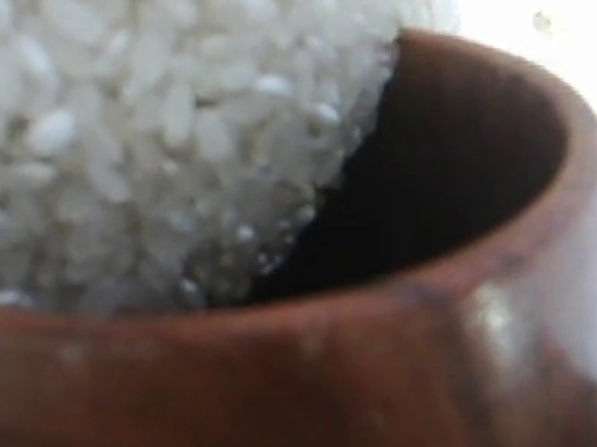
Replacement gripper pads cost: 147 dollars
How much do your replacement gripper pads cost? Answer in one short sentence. The replacement gripper pads cost 147 dollars.
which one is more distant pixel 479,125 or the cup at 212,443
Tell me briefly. I think pixel 479,125.
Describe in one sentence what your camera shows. A blurry close-up shows a mass of white, rice-like grains at the rim of a shiny reddish-brown round container with a dark interior, against a bright background.
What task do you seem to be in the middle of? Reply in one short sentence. I seem to be pouring or scooping white grains at a brown container.
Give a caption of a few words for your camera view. White grains at a glossy brown container
